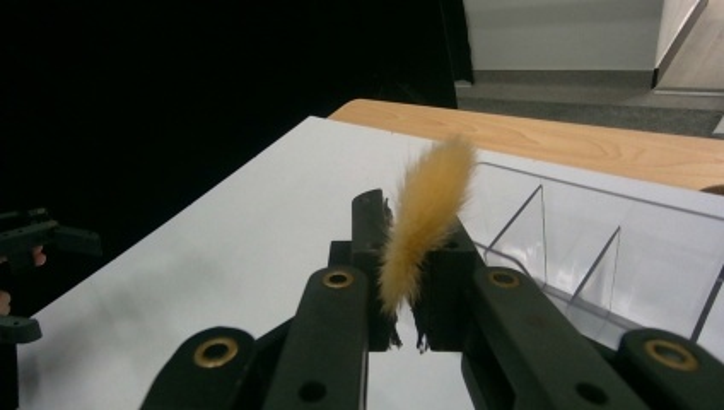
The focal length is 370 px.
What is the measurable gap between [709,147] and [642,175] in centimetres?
6.4

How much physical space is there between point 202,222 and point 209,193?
0.231 ft

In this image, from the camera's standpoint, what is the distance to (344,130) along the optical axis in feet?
1.84

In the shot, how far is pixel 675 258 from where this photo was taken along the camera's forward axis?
0.21 meters

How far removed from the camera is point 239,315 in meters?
0.35

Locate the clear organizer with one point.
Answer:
[589, 248]

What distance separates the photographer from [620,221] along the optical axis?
20.5 cm

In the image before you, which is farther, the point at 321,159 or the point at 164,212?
the point at 164,212

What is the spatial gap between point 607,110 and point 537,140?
1.33m

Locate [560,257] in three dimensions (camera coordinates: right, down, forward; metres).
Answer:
(0.132, 0.035, 0.245)

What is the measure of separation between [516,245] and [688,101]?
5.383ft

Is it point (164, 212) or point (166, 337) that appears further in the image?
point (164, 212)

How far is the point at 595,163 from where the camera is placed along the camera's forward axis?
375mm

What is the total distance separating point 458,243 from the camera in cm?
8.0

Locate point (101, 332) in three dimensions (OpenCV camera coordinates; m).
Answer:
(-0.281, 0.138, 0.399)

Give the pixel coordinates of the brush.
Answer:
(427,226)

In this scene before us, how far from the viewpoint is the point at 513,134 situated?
17.92 inches

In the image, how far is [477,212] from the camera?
256 millimetres

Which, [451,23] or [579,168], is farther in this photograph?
[451,23]
